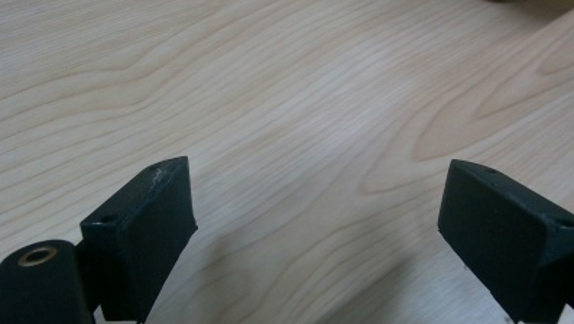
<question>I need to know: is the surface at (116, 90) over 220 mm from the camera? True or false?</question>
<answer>false</answer>
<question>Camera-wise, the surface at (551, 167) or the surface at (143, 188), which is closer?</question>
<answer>the surface at (143, 188)</answer>
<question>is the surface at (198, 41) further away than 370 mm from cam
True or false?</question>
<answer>false</answer>
